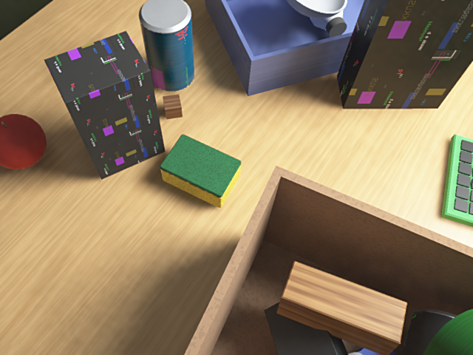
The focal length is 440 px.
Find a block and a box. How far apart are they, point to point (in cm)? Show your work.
Block: pixel (343, 309), depth ~ 39.8 cm
Box: pixel (110, 102), depth ~ 47.0 cm
Gap in the image plane ~ 30.2 cm
Depth gap = 47.0 - 39.8 = 7.2 cm
Total distance = sqrt(gap in the image plane**2 + depth gap**2) = sqrt(30.2**2 + 7.2**2) = 31.0 cm
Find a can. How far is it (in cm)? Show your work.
Location: (168, 43)
Edge pixels: (144, 46), (192, 44)
Apparent size = sqrt((192 - 144)**2 + (46 - 44)**2) = 48 px
True size ~ 6.3 cm
Depth = focal length * true size / apparent size = 440 * 6.3 / 48 = 57.8 cm
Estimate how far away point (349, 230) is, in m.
0.430
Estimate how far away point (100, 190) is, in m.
0.574
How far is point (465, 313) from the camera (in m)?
0.352
